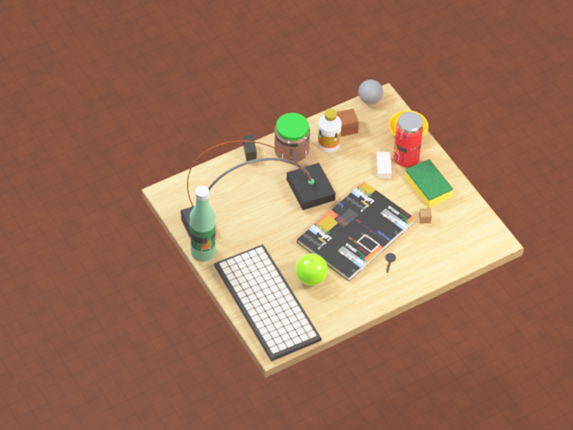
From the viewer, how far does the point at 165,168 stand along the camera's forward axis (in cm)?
590.3

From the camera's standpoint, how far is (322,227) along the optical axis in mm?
4567

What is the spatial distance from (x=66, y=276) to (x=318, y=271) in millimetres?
1409

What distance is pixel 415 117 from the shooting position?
4.617 m

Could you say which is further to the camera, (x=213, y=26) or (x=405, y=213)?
(x=213, y=26)

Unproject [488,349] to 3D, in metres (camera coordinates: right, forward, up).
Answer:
(0.583, 5.516, -0.388)

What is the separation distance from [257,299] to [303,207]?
29.3 centimetres

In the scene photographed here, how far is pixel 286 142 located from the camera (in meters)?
4.645

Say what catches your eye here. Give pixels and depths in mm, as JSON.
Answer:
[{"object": "jar", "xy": [292, 137], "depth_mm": 4631}]

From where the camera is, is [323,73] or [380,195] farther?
[323,73]

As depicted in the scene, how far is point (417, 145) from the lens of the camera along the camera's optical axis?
4646 mm

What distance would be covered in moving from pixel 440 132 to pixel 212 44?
0.813 metres

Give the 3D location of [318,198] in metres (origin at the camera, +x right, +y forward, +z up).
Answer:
(0.077, 4.602, 0.039)

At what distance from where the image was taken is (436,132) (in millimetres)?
6014

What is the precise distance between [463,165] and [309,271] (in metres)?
1.611

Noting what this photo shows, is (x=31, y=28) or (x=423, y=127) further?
(x=31, y=28)

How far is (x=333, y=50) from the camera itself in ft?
20.408

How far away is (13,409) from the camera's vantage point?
5.356 m
